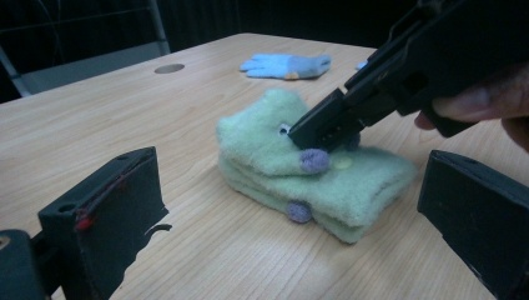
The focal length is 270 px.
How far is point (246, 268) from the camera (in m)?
0.143
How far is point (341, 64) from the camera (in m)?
0.400
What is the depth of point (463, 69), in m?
0.106
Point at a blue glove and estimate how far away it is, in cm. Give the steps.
Pixel: (267, 65)
Endpoints: (240, 66), (328, 66)
Size in the image = 328 - 240 = 88 px
Real size: about 12.9 cm
Depth = focal length * real size / size in the image = 270 * 12.9 / 88 = 39.6 cm
